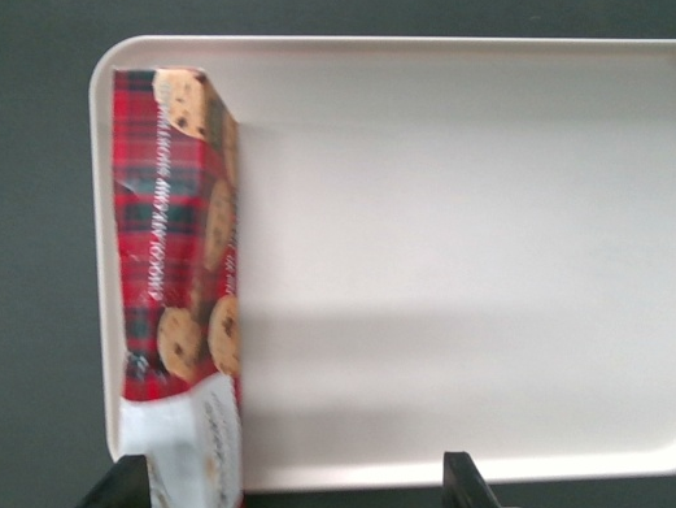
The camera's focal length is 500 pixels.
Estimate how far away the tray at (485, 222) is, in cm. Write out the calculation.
Actual size: about 26.9 cm
Edge pixels: (410, 485), (414, 39)
Size in the image = sqrt((414 - 410)^2 + (485 - 39)^2) = 446 px
Depth = focal length * actual size / size in the image = 500 * 26.9 / 446 = 30.2 cm
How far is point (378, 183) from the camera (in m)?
0.300
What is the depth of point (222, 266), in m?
0.271
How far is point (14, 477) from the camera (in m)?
0.305
